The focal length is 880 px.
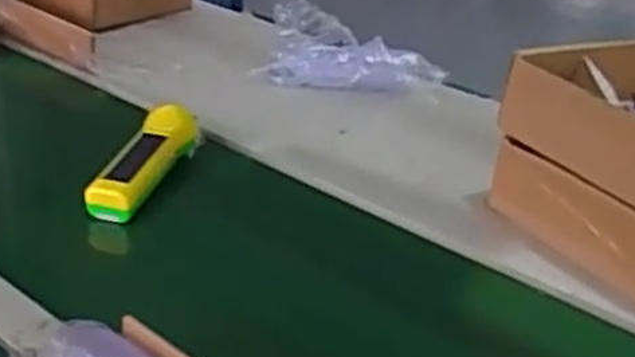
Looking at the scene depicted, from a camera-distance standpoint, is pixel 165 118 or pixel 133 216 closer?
pixel 133 216

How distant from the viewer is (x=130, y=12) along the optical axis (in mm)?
1279

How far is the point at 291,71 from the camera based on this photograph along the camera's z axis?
1.081 m

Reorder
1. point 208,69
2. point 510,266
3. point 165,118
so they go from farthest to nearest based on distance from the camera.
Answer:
point 208,69 → point 165,118 → point 510,266

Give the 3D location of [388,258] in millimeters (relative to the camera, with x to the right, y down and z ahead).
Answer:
(60, 68, 746)

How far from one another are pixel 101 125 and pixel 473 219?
49.0 cm

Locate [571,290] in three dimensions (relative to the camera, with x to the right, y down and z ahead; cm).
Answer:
(20.5, 9.2, 72.4)

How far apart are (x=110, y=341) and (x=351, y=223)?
309 mm

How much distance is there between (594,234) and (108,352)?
40.7 cm

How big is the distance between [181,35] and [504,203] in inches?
23.32

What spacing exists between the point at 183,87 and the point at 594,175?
0.535 meters

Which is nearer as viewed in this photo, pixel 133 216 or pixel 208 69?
pixel 133 216

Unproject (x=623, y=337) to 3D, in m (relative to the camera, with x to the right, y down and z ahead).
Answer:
(0.232, 0.122, 0.678)

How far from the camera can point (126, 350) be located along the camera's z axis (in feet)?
1.742

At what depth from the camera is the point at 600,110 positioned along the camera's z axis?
2.356 feet

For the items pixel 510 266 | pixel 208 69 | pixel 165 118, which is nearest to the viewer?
pixel 510 266

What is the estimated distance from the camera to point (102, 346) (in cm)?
53.7

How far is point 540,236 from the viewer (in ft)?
2.575

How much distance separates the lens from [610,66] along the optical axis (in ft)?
2.896

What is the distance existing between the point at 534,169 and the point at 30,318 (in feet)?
1.433

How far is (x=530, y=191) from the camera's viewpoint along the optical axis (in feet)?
2.564

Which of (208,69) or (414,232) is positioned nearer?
(414,232)

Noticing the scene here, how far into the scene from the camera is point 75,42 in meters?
1.077
